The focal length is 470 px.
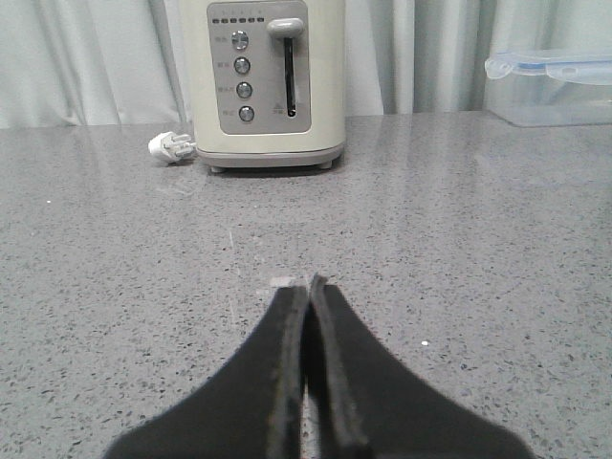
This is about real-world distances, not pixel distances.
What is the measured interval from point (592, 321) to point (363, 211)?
0.174m

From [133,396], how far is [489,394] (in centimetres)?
15.2

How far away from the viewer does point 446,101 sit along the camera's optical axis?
681 mm

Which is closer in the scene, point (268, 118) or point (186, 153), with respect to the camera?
point (268, 118)

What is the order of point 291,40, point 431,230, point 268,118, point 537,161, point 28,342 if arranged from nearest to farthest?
point 28,342
point 431,230
point 291,40
point 268,118
point 537,161

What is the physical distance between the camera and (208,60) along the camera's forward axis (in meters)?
0.404

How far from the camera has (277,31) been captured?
0.368 metres

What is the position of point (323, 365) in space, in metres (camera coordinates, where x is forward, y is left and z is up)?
(0.086, -0.003, -0.029)

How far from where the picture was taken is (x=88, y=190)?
1.441ft

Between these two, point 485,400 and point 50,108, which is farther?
point 50,108

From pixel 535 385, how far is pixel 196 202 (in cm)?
28.9

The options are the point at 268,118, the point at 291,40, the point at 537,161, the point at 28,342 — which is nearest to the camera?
the point at 28,342

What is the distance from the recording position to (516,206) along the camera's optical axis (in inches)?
14.58

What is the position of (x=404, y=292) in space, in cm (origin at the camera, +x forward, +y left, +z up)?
(26.7, -5.5, -4.8)

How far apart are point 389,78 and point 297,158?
0.975ft

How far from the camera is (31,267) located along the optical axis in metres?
0.312

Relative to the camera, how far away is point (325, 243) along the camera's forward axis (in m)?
0.325

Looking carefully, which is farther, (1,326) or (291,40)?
(291,40)

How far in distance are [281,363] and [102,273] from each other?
25.2cm

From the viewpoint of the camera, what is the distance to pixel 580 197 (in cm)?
37.9

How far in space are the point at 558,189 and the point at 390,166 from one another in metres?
0.148

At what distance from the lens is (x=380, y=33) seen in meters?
0.640

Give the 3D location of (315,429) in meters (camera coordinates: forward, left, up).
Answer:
(0.193, -0.003, -0.091)
